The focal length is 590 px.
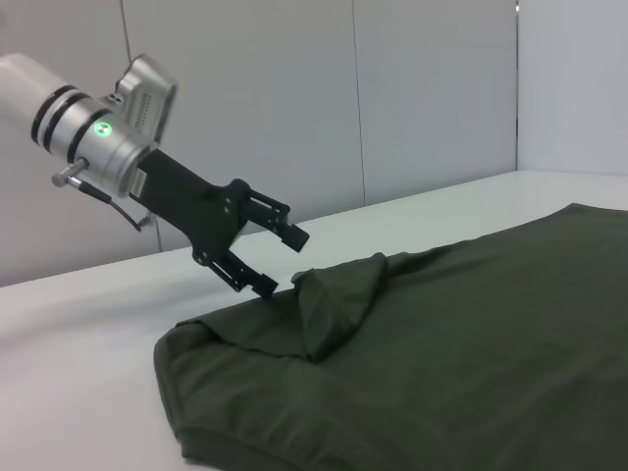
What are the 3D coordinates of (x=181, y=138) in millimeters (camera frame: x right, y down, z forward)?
(-202, -143, 869)

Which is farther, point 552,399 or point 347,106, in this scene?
point 347,106

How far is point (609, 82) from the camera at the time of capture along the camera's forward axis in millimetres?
1070

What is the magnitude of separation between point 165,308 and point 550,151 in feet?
2.911

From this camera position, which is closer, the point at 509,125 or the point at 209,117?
the point at 209,117

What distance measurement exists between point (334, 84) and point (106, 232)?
1.437ft

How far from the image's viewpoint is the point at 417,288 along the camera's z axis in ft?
1.928

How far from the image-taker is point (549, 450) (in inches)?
12.68

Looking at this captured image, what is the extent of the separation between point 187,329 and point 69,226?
39.2 cm

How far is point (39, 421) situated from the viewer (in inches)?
16.03

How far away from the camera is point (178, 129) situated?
2.839 ft

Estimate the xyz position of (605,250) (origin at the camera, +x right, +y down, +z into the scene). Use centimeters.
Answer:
(31.6, 1.5, 66.2)

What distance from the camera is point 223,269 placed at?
22.02 inches

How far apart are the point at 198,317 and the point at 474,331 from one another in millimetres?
231

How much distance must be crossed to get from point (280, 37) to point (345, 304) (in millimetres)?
539

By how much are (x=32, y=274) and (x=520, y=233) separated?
63.7cm

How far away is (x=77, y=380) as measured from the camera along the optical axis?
464 millimetres

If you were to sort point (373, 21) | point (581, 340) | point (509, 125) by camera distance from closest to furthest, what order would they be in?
point (581, 340) < point (373, 21) < point (509, 125)

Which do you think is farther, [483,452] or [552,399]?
[552,399]

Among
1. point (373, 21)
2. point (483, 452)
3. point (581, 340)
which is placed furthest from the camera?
point (373, 21)

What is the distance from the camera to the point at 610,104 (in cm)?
107.8

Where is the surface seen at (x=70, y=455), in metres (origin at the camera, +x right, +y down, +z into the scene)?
(-0.151, 0.133, 0.364)

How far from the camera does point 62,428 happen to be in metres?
0.396
